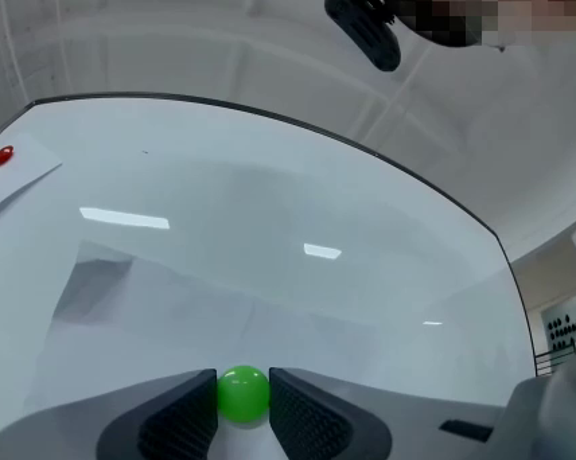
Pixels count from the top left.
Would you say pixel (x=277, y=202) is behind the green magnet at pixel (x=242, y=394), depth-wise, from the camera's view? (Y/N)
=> Y.
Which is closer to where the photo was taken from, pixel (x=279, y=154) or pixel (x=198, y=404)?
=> Pixel (x=198, y=404).
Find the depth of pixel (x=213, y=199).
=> About 6.2 inches.
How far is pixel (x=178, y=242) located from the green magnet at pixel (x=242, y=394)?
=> About 4.1 inches.
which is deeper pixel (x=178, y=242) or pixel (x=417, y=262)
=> Pixel (x=417, y=262).
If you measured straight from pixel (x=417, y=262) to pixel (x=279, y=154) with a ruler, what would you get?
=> About 7.7 inches.
